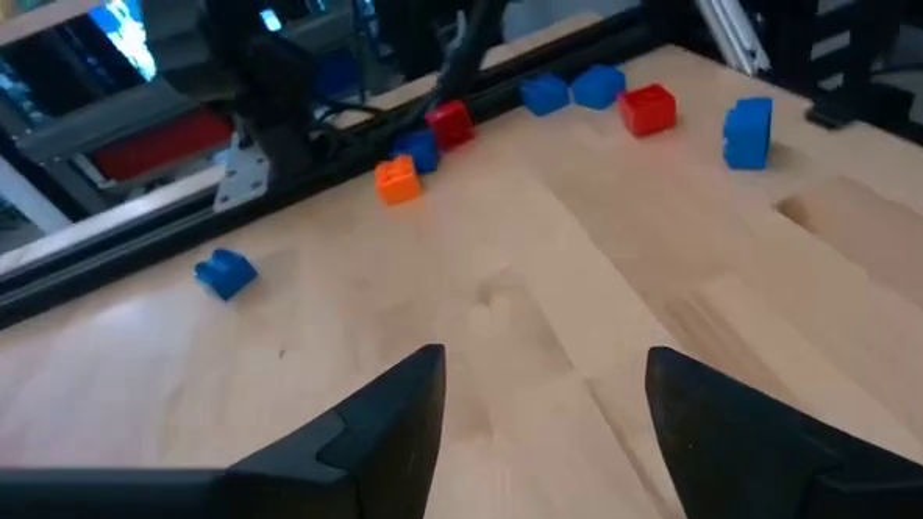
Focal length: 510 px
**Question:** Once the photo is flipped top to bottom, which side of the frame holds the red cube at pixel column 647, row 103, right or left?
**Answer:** right

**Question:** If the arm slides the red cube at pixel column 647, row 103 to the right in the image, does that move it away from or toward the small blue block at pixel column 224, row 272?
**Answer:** away from

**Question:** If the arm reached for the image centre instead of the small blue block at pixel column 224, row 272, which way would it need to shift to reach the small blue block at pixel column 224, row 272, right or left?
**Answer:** left

